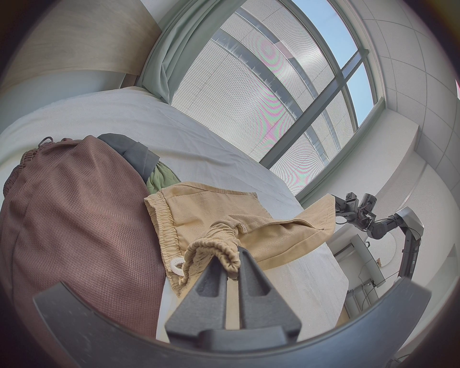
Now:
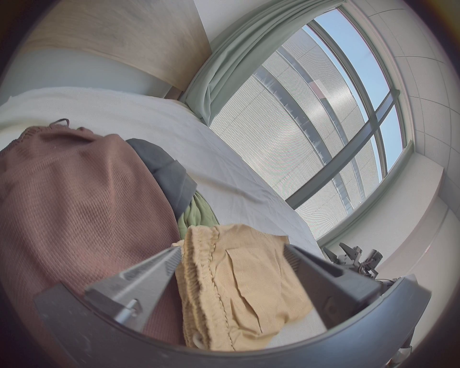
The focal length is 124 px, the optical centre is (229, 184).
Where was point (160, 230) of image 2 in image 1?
[134, 189]
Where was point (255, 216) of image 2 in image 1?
[220, 177]
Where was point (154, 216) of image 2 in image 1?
[128, 181]
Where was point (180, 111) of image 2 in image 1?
[138, 96]
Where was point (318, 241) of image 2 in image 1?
[297, 196]
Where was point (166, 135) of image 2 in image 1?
[128, 124]
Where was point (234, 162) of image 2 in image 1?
[199, 133]
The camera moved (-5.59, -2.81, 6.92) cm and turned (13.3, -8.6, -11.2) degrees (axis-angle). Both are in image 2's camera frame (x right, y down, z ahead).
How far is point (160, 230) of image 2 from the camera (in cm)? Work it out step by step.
Match in image 1: (134, 189)
Lens distortion: too large to triangulate
Depth ≈ 12.1 cm
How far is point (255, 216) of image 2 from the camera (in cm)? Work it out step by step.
Match in image 1: (220, 177)
Lens distortion: small
Without the rotation = (220, 177) rotated by (-13.3, 8.6, 11.2) degrees = (237, 206)
Shift in x = 237 − 255 = -18 px
Pixels from centre = 237 − 229 = 8 px
Depth = (focal length × move right − pixels from centre × move ahead) ÷ shift = (124 × (-5.59) − 8 × 6.92) ÷ (-18) = (-693.16 − 55.36) ÷ (-18) = -748.52 ÷ (-18) = 41.6 cm
